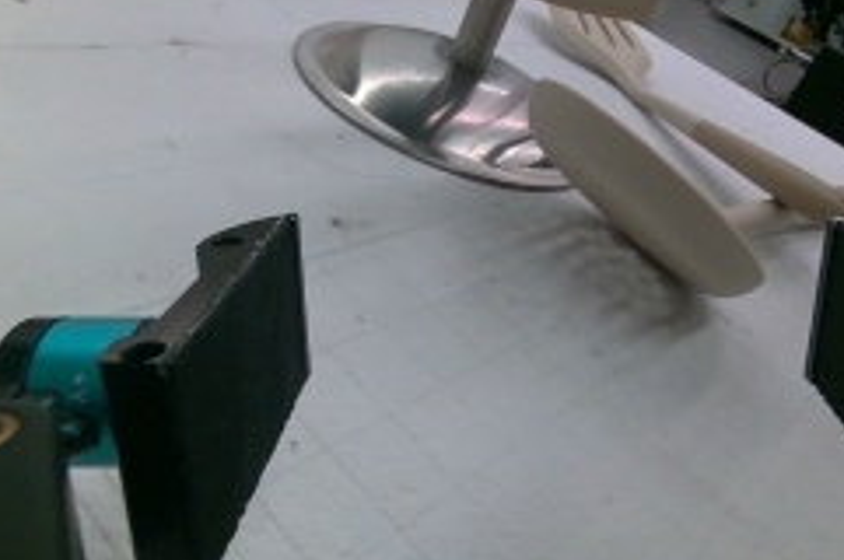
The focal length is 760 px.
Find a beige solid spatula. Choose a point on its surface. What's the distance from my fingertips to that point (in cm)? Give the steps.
Where the fingertips would meet: at (551, 280), depth ≈ 11.4 cm
Beige solid spatula: at (653, 204), depth ≈ 22.9 cm
Ahead = object depth − fingertip depth = 22.9 − 11.4 = 11.5 cm
Right of the fingertips ≈ 4.0 cm
Down from the fingertips ≈ -1.5 cm
Straight-line distance = √(ahead² + right² + down²) = √(11.5² + 4.0² + (-1.5)²) = 12.3 cm
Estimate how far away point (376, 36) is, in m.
0.36
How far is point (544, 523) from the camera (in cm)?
17.2
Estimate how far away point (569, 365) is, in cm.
22.4
